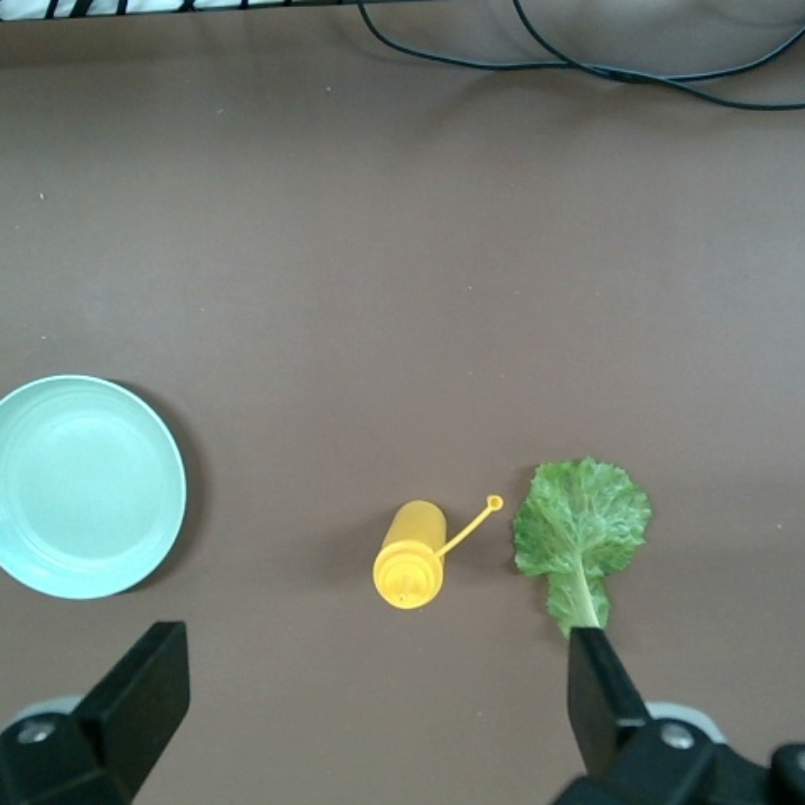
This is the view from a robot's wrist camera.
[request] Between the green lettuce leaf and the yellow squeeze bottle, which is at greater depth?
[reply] green lettuce leaf
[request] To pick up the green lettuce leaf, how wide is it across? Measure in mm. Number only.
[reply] 106
